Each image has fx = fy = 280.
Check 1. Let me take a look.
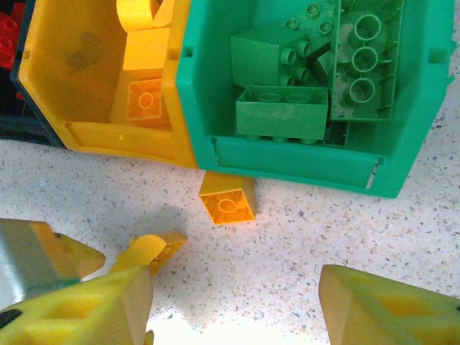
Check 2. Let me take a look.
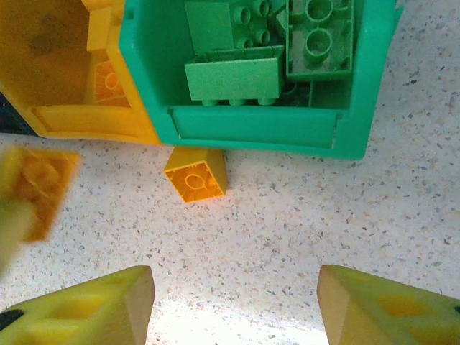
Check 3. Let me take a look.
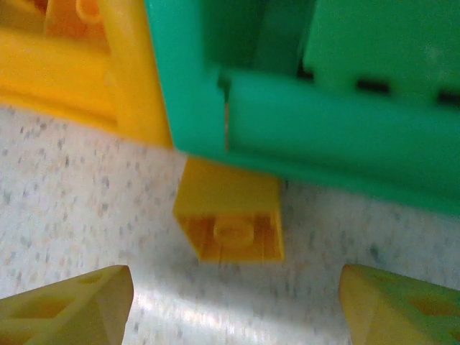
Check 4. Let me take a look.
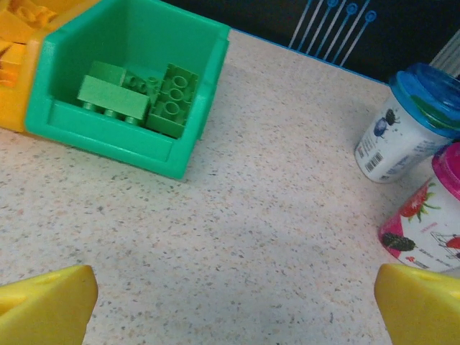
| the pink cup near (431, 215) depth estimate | 219 millimetres. |
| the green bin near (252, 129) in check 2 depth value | 154 millimetres. |
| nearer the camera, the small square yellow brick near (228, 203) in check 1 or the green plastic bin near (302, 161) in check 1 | The green plastic bin. |
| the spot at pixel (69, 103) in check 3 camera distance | 85 millimetres. |
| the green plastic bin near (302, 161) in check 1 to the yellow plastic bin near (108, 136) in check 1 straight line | 140 millimetres. |
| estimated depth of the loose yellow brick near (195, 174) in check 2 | 182 millimetres. |
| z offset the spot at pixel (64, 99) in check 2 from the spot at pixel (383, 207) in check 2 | 72 millimetres. |
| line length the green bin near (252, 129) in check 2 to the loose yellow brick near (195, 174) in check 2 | 51 millimetres. |
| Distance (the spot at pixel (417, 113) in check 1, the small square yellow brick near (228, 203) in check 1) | 121 millimetres. |
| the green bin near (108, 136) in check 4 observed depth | 203 millimetres. |
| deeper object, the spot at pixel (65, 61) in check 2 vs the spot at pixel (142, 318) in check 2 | The spot at pixel (65, 61) in check 2. |
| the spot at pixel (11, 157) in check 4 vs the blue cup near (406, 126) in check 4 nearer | The spot at pixel (11, 157) in check 4. |
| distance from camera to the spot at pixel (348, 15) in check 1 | 148 millimetres. |
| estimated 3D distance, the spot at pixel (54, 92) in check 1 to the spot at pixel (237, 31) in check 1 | 139 millimetres. |
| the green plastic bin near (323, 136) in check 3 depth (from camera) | 64 millimetres. |
